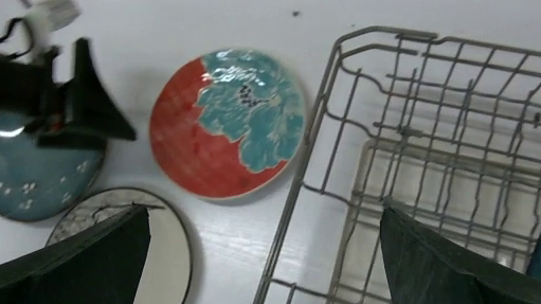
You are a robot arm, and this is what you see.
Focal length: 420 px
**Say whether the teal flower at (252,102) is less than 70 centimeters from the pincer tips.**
yes

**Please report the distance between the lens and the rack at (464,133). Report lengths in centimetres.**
46.4 centimeters

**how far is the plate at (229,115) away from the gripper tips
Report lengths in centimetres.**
43.2 centimeters

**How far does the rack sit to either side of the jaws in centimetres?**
right 21.2 centimeters

